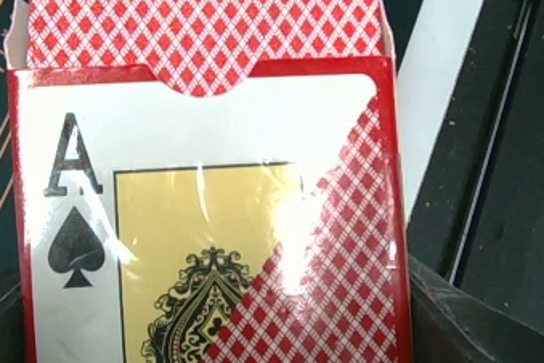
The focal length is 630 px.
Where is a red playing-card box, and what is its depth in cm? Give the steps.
Pixel: (204, 77)
Edges: (17, 182), (396, 159)
Size in the image = √((396 − 17)² + (182 − 159)²) = 380 px
Real size ≈ 6.2 cm
Distance = focal length × real size / size in the image = 630 × 6.2 / 380 = 10.3 cm
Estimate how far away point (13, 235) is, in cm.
36.2
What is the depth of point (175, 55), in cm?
10.5
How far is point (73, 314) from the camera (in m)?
0.100
